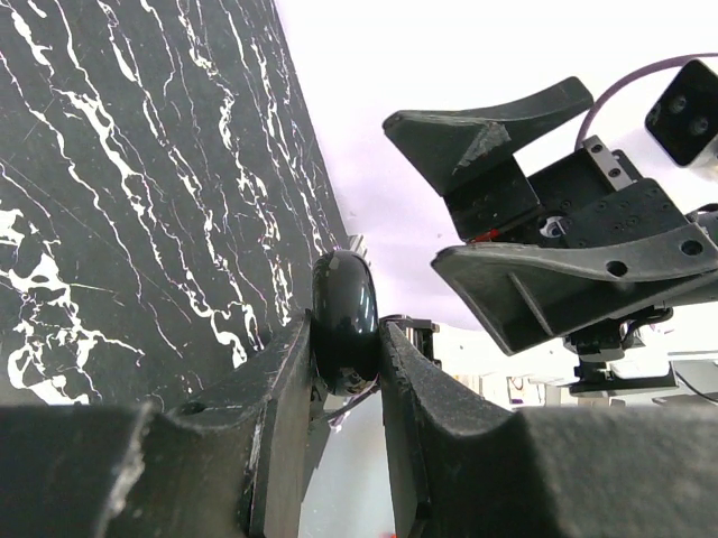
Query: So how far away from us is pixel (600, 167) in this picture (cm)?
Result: 24.1 centimeters
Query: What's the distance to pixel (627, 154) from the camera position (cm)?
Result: 62.3 centimeters
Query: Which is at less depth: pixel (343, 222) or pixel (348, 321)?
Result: pixel (348, 321)
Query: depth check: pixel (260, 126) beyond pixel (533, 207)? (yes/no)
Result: yes
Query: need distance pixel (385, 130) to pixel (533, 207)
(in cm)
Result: 9.7 centimeters
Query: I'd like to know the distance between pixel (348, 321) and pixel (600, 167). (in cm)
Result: 19.3 centimeters
